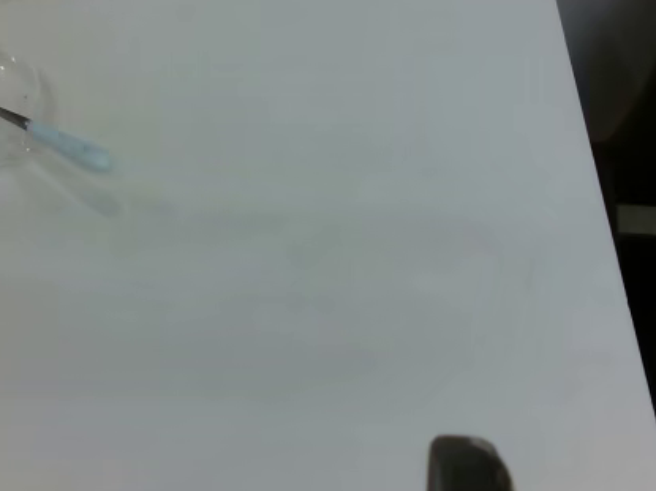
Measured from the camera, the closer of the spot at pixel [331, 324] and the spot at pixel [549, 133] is the spot at pixel [331, 324].
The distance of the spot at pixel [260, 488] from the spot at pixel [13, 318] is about 6 in.
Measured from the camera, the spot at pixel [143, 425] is 18 in away.
